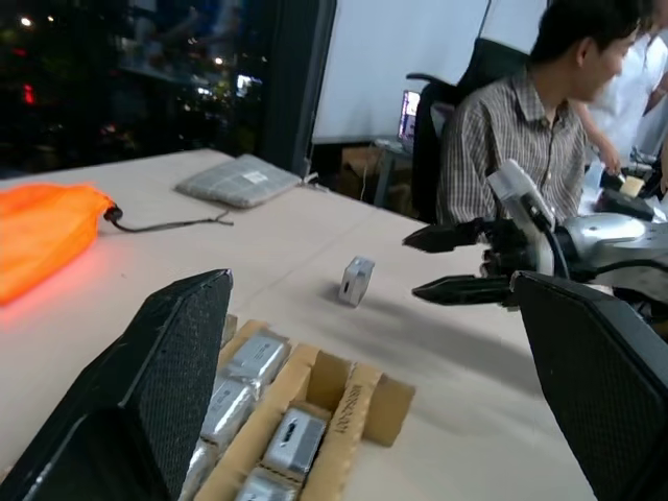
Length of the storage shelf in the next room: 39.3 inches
[request] Please give distance of the tray at <366, 402> from the person at <522, 126>. Tell me briefly.
[reply] Close to 32 inches.
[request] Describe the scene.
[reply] A robot's gripper looks over a pale table holding a divided cardboard box of small silver-grey items, a bright pouch with a dark cord and a flat grey package. Another robot arm with black fingers reaches in from the right, near a single small item standing on the table. A man in a checked shirt sits behind it, and dark windows show city lights outside.
[request] I'd like the distance from the camera to the person at <522, 126>. Tell me briefly.
[reply] 35 inches, roughly.
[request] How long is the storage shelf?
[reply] 39.3 inches
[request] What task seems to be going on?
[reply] Packing or unpacking small boxed devices
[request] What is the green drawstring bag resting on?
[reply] The drawstring bag is actually bright orange, and it's resting on the white table.
[request] What's the camera depth reading for the tray at <366, 402>? Tell me briefly.
[reply] The camera is 10 inches from the tray at <366, 402>.
